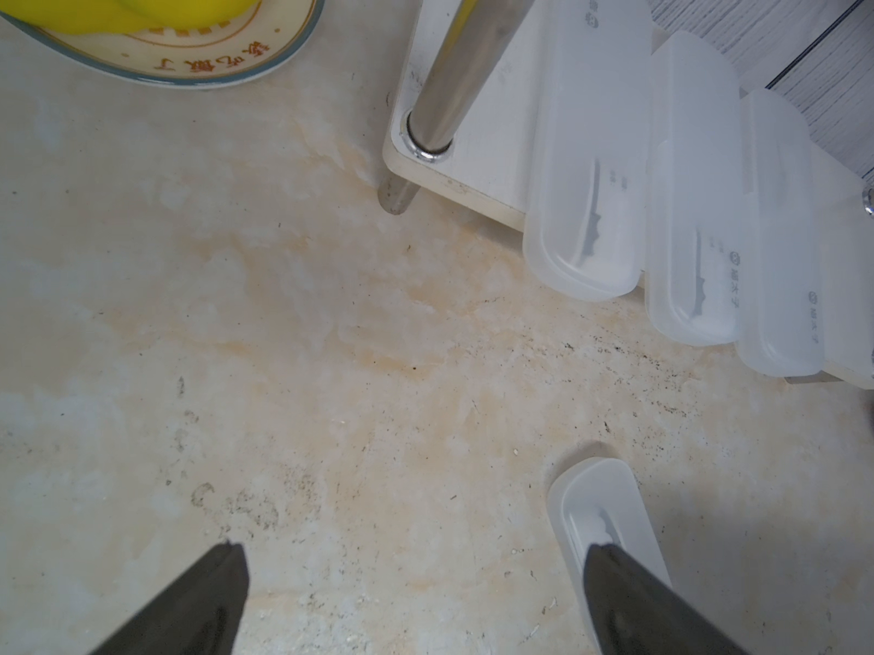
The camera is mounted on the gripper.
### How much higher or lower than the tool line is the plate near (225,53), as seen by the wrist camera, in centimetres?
up: 13.6 centimetres

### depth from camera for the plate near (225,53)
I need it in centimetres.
about 22.1 centimetres

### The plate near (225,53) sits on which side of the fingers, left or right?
left

